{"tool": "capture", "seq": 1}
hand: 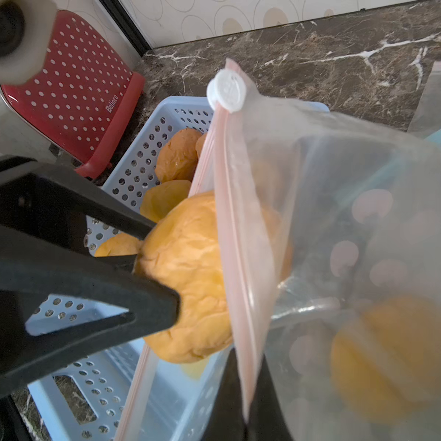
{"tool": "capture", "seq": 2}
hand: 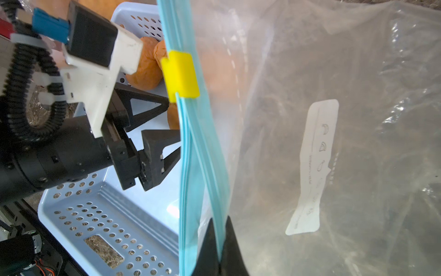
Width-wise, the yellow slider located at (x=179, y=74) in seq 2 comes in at 15 millimetres.
